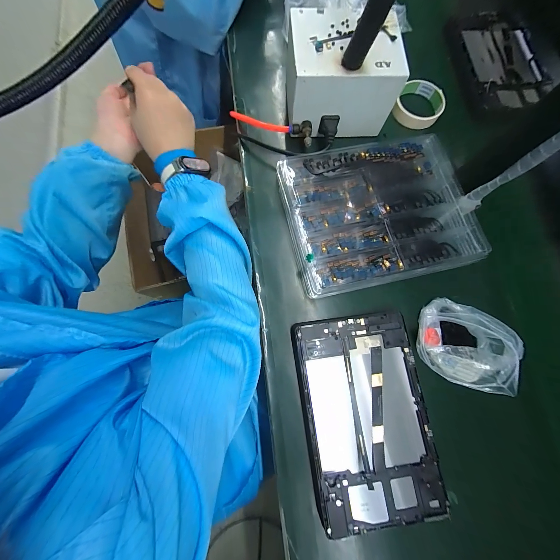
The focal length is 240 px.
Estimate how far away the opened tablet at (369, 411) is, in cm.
30.2
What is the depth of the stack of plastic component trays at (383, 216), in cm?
36.5
